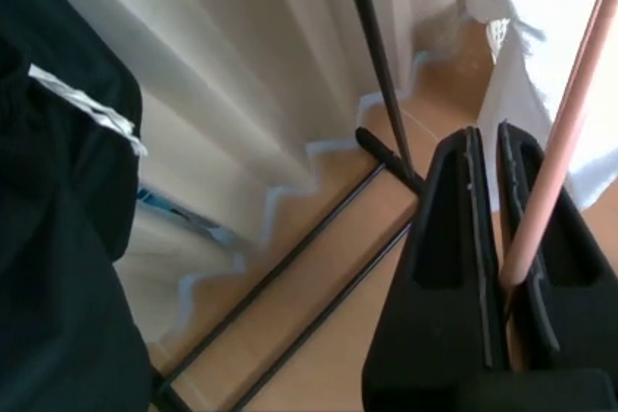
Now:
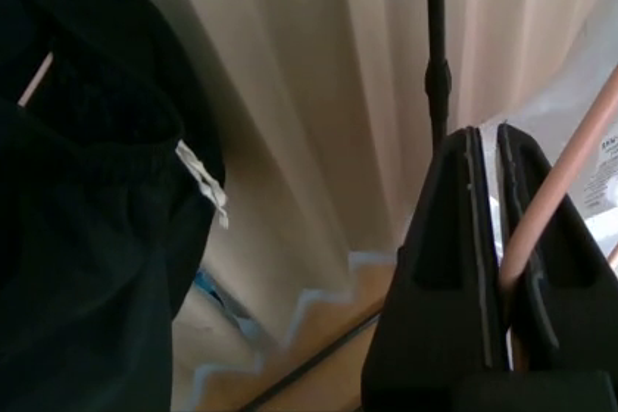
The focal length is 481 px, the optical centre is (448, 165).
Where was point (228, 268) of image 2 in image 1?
[178, 186]
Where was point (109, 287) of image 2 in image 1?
[5, 256]
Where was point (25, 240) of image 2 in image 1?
out of view
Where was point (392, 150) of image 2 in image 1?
[322, 30]
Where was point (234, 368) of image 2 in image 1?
[218, 274]
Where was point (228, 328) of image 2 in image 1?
[199, 240]
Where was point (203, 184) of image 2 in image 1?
[96, 114]
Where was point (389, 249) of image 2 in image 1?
[346, 133]
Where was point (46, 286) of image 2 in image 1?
out of view
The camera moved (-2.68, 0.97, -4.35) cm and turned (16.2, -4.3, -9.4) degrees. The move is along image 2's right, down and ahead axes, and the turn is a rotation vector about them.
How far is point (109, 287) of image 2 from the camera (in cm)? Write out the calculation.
In image 1: (5, 256)
Lens distortion: small
Corrected for the turn = (5, 256) rotated by (-16.2, 4.3, 9.4) degrees = (19, 322)
Parallax in x = 19 − 109 = -90 px
Pixels from centre = 19 − 448 = -429 px
Depth = (focal length × move right − pixels from centre × move ahead) / parallax = (481 × (-2.68) − (-429) × (-4.35)) / (-90) = (-1289.08 − 1866.15) / (-90) = -3155.23 / (-90) = 35.1 cm
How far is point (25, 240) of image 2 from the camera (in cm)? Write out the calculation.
In image 1: out of view, so can't triangulate
Depth by eye ≈ 29.2 cm
